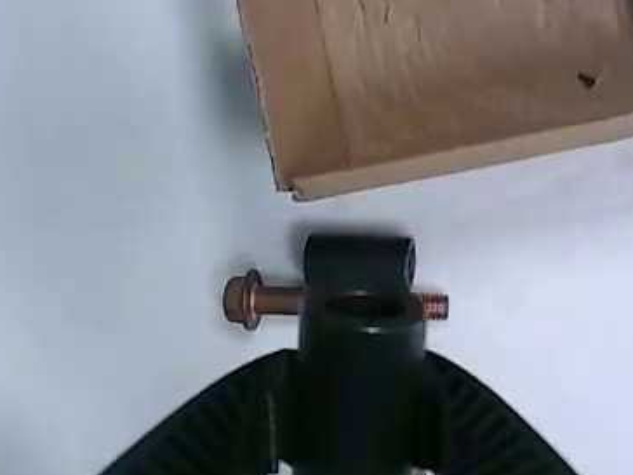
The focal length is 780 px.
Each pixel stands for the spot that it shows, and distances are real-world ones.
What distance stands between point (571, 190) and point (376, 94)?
69 mm

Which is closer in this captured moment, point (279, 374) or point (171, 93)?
point (279, 374)

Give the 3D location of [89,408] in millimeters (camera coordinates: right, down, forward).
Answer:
(-85, 65, 304)

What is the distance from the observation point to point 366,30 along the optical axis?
250 millimetres

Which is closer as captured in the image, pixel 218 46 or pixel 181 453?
pixel 181 453

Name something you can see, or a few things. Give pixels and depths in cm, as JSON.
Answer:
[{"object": "black sleeve", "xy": [357, 454], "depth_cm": 12.5}]

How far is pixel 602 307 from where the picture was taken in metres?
0.241

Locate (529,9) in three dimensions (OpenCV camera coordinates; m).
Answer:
(0.064, -0.068, 0.234)

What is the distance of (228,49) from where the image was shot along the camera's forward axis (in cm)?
26.9

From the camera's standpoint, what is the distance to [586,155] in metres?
0.237

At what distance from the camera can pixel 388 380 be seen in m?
0.122

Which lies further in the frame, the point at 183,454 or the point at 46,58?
the point at 46,58

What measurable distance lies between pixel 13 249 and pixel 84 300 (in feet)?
0.110

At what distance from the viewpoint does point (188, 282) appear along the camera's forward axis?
28.5 centimetres

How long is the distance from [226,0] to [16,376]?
164mm

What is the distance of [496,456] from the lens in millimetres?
107

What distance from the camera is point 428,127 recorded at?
0.813 feet

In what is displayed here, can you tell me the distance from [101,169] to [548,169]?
0.157m
